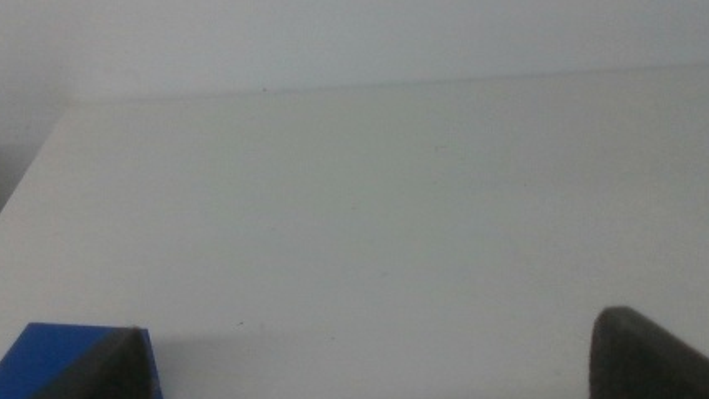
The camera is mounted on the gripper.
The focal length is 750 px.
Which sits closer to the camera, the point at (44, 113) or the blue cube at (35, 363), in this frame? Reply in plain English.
The blue cube at (35, 363) is in front.
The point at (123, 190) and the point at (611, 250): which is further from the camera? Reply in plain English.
The point at (123, 190) sits farther back.
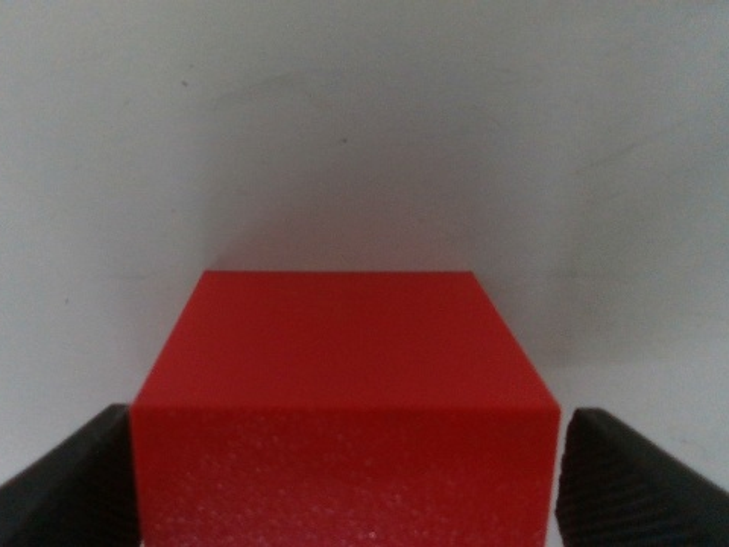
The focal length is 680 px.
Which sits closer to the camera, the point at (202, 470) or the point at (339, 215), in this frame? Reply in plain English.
The point at (202, 470) is in front.
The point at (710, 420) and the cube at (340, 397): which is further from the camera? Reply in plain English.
The point at (710, 420) sits farther back.
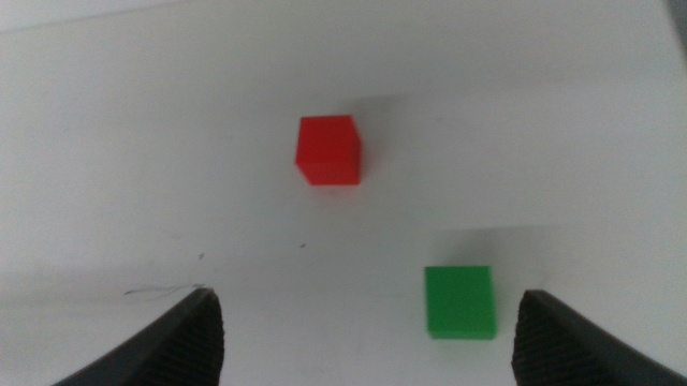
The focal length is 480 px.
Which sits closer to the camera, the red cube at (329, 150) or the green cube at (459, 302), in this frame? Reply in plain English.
The green cube is in front.
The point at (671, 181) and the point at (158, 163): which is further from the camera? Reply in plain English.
The point at (158, 163) sits farther back.
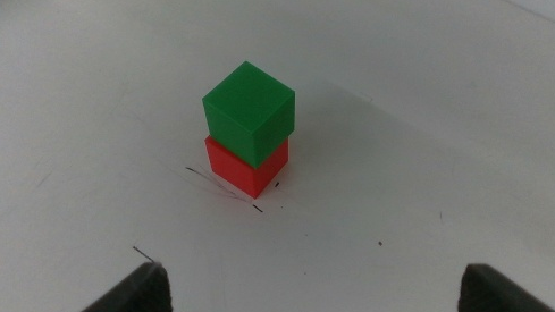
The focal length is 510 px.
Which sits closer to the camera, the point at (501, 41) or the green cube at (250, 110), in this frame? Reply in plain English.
The green cube at (250, 110) is in front.
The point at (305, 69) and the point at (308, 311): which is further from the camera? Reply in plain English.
The point at (305, 69) sits farther back.
